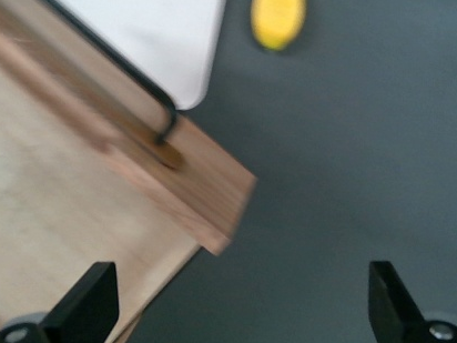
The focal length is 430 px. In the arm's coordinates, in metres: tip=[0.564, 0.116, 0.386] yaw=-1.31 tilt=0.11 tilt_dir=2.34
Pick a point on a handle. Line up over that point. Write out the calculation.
Handle: at (95, 42)
Going straight down, the gripper lands at: (290, 106)
Gap right in the image ≈ -0.119 m
Gap up in the image ≈ 0.084 m
Image right, in the arm's axes = (cos(yaw), sin(yaw)) = (cos(-1.31), sin(-1.31)) = (0.258, -0.966)
Image up, in the arm's axes = (-sin(yaw), cos(yaw)) = (0.966, 0.258)
Move = gap right · image right + gap up · image up = -0.119 · (0.258, -0.966) + 0.084 · (0.966, 0.258) = (0.050, 0.137) m
New position = tip + move = (0.564, 0.116) + (0.050, 0.137) = (0.614, 0.253) m
Length of the move = √(0.050² + 0.137²) = 0.146 m
Lined up before the move (within 0.02 m)? 0.146 ≥ 0.02, so no
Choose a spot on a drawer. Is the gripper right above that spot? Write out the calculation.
Drawer: at (27, 177)
Going straight down, the gripper lands at: (290, 106)
Gap right in the image ≈ -0.227 m
Gap up in the image ≈ -0.033 m
Image right, in the arm's axes = (cos(yaw), sin(yaw)) = (cos(-1.31), sin(-1.31)) = (0.258, -0.966)
Image up, in the arm's axes = (-sin(yaw), cos(yaw)) = (0.966, 0.258)
Move = gap right · image right + gap up · image up = -0.227 · (0.258, -0.966) + (-0.033) · (0.966, 0.258) = (-0.090, 0.211) m
New position = tip + move = (0.564, 0.116) + (-0.090, 0.211) = (0.474, 0.327) m
Length of the move = √((-0.090)² + 0.211²) = 0.229 m
Lined up (within 0.02 m)? 0.229 ≥ 0.02, so no
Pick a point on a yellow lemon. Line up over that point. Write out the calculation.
Yellow lemon: at (280, 10)
Going straight down, the gripper lands at: (290, 106)
Gap right in the image ≈ -0.008 m
Gap up in the image ≈ 0.117 m
Image right, in the arm's axes = (cos(yaw), sin(yaw)) = (cos(-1.31), sin(-1.31)) = (0.258, -0.966)
Image up, in the arm's axes = (-sin(yaw), cos(yaw)) = (0.966, 0.258)
Move = gap right · image right + gap up · image up = -0.008 · (0.258, -0.966) + 0.117 · (0.966, 0.258) = (0.111, 0.038) m
New position = tip + move = (0.564, 0.116) + (0.111, 0.038) = (0.675, 0.154) m
Length of the move = √(0.111² + 0.038²) = 0.117 m
Lined up before the move (within 0.02 m)? 0.117 ≥ 0.02, so no
